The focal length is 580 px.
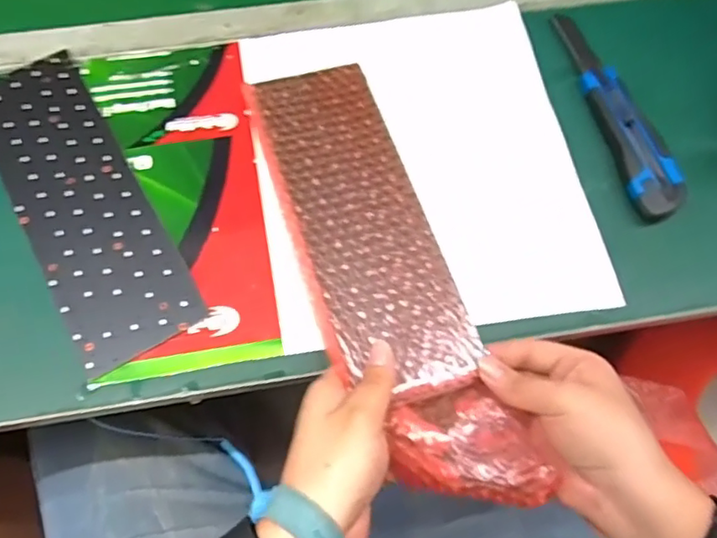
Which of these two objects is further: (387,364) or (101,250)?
(101,250)

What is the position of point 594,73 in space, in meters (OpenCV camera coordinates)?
(0.200, -0.166, 0.503)

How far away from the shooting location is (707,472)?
41.14 inches

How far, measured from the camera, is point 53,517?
1.687 ft

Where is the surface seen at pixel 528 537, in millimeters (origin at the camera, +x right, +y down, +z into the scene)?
(137, 217, 470)

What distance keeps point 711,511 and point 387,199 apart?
0.904ft

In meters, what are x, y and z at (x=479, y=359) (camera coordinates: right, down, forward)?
(0.079, 0.059, 0.381)

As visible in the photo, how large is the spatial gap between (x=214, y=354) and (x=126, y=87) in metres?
0.250

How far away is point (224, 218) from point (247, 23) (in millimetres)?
198

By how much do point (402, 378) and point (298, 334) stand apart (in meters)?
0.086

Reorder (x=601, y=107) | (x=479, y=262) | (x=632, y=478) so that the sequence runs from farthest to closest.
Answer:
(x=479, y=262)
(x=601, y=107)
(x=632, y=478)

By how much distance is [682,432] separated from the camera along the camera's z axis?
104.7 centimetres

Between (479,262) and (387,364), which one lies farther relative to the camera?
(479,262)

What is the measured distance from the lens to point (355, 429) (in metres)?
0.327

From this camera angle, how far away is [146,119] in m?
0.476

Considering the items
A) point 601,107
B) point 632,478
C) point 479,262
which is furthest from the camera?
point 479,262

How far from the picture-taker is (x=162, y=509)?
0.506 metres

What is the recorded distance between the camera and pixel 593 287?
0.459m

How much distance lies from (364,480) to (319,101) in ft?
0.978

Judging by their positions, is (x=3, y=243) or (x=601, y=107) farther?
(x=601, y=107)

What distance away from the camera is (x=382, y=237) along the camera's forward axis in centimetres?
41.6

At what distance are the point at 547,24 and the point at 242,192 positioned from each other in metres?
0.310

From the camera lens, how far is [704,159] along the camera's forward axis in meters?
0.561
